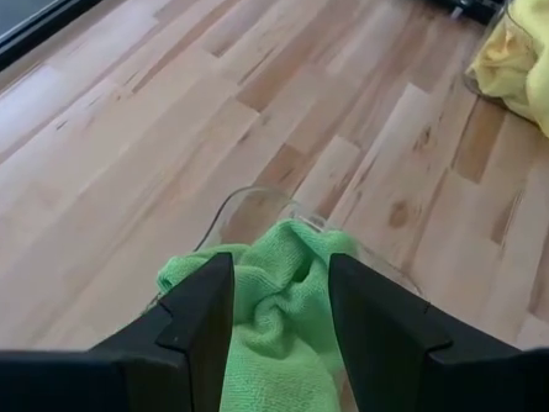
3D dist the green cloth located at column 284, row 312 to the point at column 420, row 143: 0.318 metres.
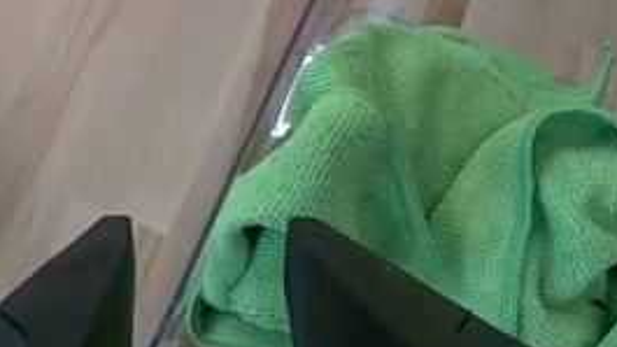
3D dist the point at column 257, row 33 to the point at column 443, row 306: 0.286 metres.
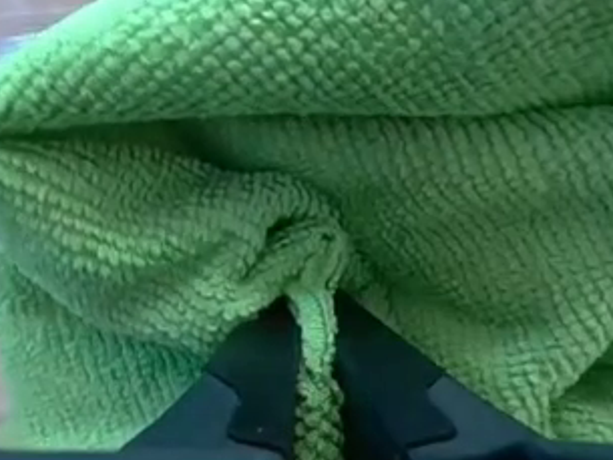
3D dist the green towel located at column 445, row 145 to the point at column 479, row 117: 0.006 metres.
